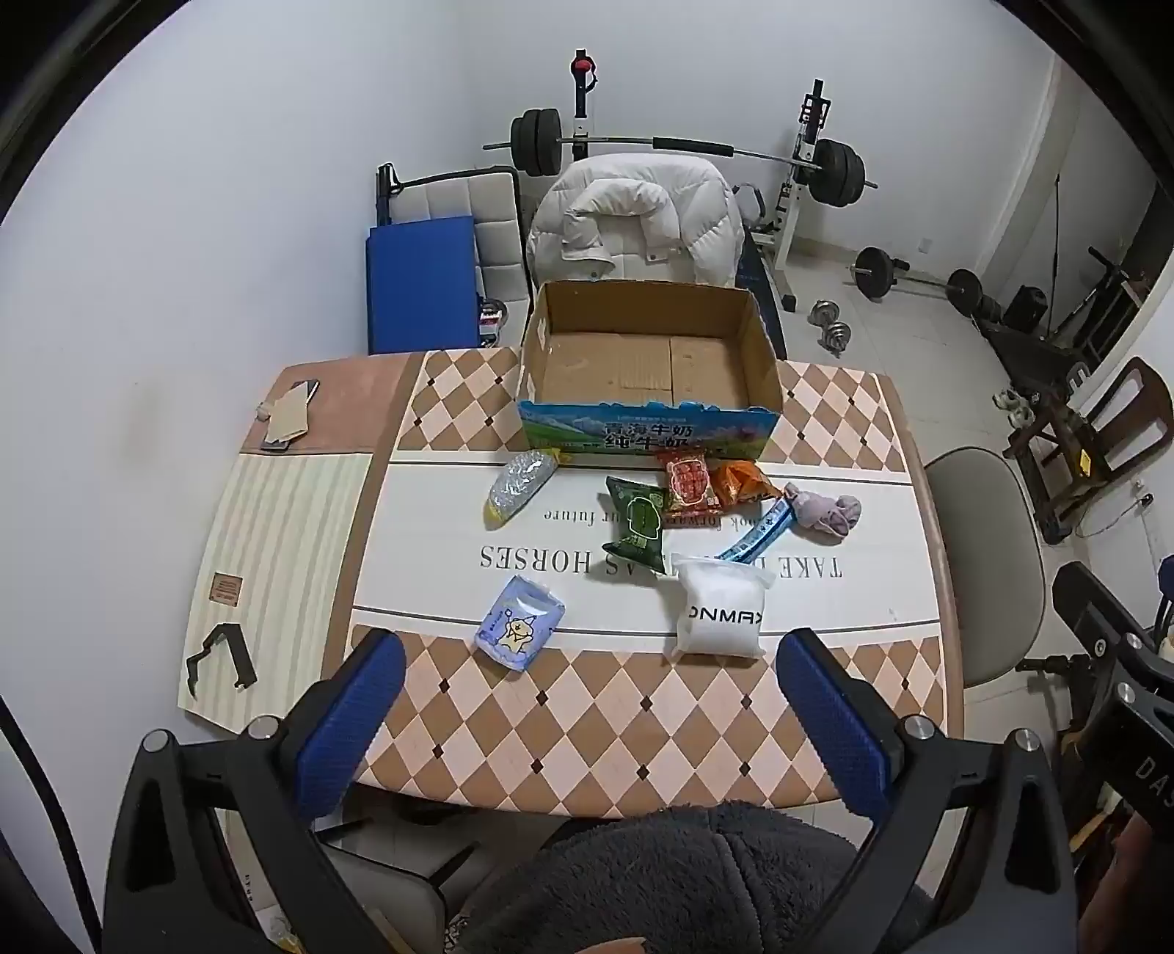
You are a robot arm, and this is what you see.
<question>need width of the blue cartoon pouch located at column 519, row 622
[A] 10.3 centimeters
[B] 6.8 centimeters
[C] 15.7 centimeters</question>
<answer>[B]</answer>
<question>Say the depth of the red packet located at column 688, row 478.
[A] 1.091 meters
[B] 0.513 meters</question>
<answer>[B]</answer>
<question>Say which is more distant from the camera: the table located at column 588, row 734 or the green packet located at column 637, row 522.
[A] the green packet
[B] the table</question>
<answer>[A]</answer>
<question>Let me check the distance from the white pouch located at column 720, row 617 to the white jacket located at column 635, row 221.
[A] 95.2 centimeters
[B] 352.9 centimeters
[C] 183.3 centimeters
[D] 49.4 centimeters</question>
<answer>[A]</answer>
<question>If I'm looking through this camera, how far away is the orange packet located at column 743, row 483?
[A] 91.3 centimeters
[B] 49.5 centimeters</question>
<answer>[B]</answer>
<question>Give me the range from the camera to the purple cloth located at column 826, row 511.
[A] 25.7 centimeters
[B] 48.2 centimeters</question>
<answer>[B]</answer>
